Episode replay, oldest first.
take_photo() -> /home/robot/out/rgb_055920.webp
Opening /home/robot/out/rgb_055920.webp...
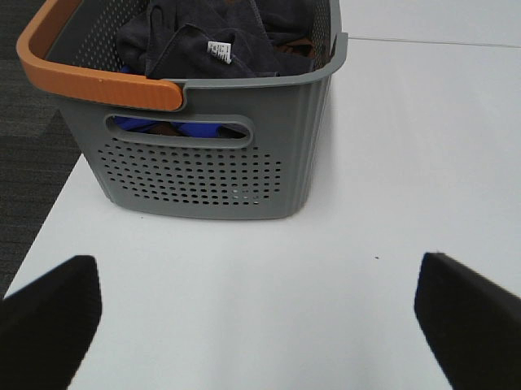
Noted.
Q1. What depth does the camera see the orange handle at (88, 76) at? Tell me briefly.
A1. 28.6 centimeters, roughly.

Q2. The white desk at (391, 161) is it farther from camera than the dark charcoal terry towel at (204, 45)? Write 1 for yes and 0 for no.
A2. 1

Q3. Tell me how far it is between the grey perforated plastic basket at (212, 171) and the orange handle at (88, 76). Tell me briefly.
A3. approx 12.9 centimeters

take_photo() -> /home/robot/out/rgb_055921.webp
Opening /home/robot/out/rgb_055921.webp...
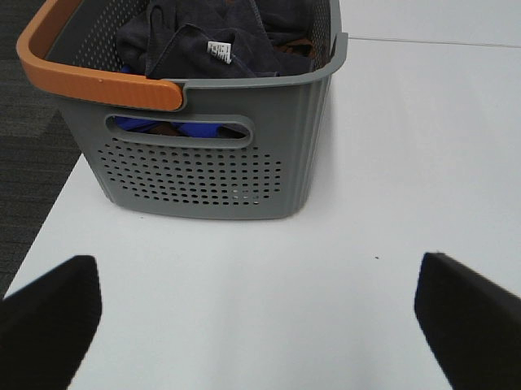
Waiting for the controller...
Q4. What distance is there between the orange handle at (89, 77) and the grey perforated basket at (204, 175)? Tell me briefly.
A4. Straight line: 12.9 centimeters.

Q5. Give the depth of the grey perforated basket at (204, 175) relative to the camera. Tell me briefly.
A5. Roughly 37.1 centimeters.

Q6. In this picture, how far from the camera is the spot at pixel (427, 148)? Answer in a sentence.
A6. It's about 51.4 centimeters away.

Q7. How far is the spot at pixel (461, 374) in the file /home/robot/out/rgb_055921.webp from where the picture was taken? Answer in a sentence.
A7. The spot at pixel (461, 374) in the file /home/robot/out/rgb_055921.webp sits about 10.0 centimeters away.

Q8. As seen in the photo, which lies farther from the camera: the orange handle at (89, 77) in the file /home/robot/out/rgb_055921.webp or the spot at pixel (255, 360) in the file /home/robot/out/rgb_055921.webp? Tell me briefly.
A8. the spot at pixel (255, 360) in the file /home/robot/out/rgb_055921.webp

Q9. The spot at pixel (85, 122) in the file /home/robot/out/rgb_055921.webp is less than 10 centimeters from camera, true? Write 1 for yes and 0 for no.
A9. 0

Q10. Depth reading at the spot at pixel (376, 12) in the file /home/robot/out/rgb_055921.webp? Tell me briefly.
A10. Maybe 75.0 centimeters.

